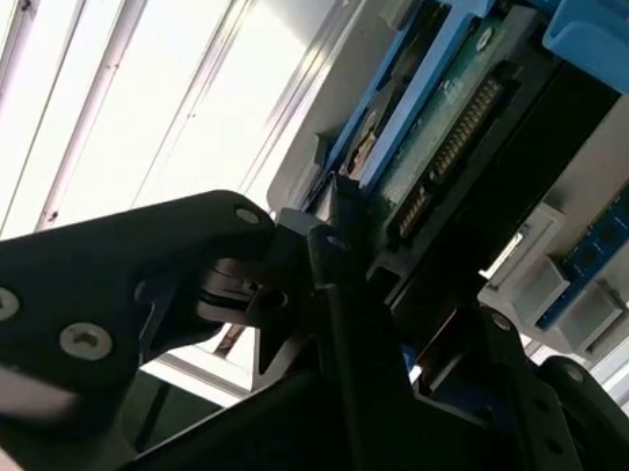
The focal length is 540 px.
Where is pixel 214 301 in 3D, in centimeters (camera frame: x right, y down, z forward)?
(-1.9, 1.3, 10.5)

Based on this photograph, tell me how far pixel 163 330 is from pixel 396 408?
0.152ft

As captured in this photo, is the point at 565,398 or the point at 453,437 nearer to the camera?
the point at 453,437

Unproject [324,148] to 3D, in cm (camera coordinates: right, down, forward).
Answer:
(0.5, -4.1, 26.0)

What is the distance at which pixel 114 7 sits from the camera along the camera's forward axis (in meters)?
0.252

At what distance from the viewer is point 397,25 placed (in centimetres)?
21.6

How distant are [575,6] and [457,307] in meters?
0.063

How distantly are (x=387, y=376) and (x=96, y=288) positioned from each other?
0.044 m

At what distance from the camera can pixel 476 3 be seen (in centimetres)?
12.6

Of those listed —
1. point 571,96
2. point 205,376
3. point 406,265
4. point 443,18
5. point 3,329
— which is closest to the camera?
point 3,329

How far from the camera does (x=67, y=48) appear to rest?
262mm

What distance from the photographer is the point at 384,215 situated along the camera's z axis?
0.128 meters

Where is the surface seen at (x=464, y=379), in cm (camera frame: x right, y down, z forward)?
(3.3, 3.2, 11.4)

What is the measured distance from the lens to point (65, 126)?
0.278 m

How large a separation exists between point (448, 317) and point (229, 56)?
0.608 ft

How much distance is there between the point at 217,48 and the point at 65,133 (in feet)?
0.298

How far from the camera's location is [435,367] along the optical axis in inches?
4.75

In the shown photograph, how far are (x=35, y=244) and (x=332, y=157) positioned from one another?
15.9 cm

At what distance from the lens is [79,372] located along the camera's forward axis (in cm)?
6.5

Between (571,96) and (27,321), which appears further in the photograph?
(571,96)

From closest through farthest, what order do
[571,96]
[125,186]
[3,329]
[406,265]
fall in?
[3,329] < [571,96] < [406,265] < [125,186]

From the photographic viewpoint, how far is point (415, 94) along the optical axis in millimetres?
146

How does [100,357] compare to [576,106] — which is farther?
[576,106]
